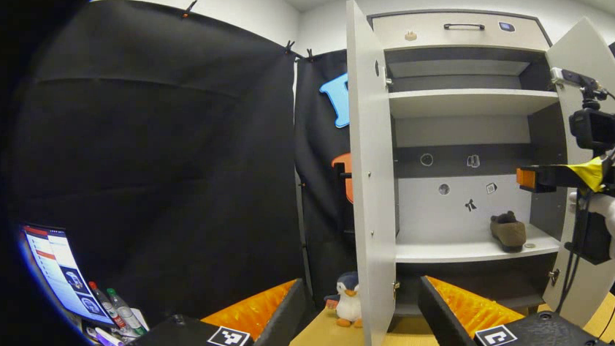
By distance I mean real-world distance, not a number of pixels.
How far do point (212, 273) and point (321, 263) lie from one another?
0.634 m

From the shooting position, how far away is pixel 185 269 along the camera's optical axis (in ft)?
2.167

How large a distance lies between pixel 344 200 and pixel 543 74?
100.3 cm

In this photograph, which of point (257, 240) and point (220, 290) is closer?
point (220, 290)

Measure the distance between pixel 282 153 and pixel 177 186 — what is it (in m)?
0.527

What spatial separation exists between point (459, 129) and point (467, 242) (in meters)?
0.406

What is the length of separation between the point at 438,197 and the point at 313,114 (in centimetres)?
75.4

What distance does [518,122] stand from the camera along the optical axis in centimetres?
51.1

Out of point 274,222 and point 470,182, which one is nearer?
point 470,182

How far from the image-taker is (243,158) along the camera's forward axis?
0.910 metres

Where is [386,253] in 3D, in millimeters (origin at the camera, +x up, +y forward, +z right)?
(-169, 386, 137)

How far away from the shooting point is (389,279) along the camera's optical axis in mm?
414

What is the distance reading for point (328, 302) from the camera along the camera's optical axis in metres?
0.725

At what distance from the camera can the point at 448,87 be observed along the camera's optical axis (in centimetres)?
60.9

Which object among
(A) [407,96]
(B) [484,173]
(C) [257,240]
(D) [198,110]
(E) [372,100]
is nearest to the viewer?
(E) [372,100]

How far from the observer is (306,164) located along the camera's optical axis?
1.149 m

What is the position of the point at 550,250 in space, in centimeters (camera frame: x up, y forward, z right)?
(-21.3, 29.0, 55.0)

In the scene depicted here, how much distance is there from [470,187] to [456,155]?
128 millimetres

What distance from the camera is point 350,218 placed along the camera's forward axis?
1.100 meters

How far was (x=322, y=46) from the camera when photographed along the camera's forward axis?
151.0 centimetres

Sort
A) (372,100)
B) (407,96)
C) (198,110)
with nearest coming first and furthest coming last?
(372,100), (407,96), (198,110)

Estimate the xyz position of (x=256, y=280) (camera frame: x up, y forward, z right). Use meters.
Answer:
(-0.507, 0.893, -0.245)
